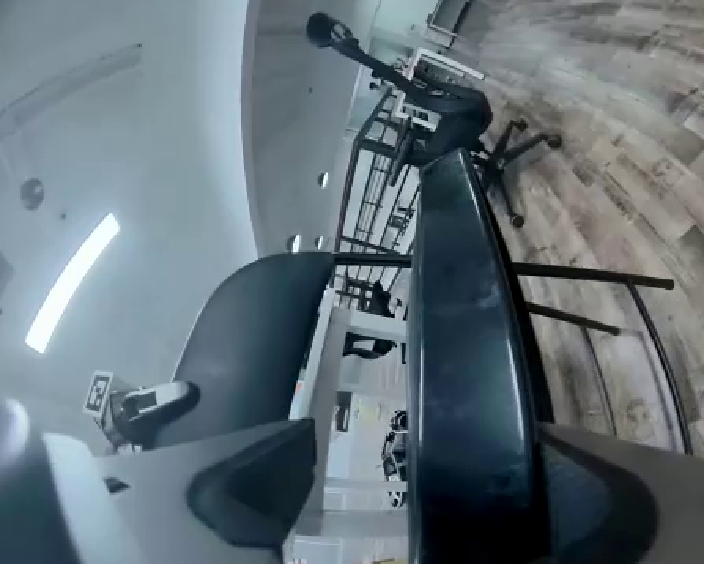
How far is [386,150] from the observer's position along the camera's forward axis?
2.31m

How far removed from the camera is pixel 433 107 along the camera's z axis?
83.8 cm

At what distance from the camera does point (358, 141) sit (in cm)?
228.8

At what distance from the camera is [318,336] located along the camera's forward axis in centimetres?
53.2

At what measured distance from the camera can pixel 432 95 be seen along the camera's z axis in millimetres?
819

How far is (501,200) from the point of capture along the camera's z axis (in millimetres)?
1146

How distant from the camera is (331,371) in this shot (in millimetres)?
517

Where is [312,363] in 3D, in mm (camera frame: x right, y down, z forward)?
(-87, 170, 493)

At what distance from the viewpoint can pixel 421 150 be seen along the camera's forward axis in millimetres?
898

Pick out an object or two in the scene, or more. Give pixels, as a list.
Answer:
- seat (466, 383)
